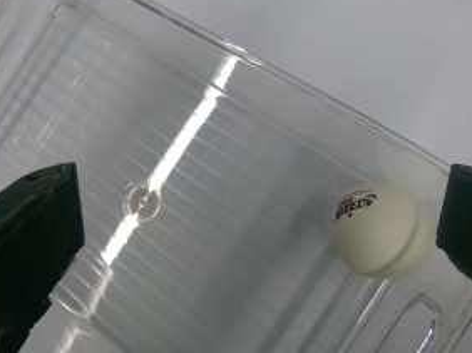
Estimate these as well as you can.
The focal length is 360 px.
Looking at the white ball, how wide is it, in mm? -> ~37mm
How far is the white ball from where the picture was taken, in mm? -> ~142mm
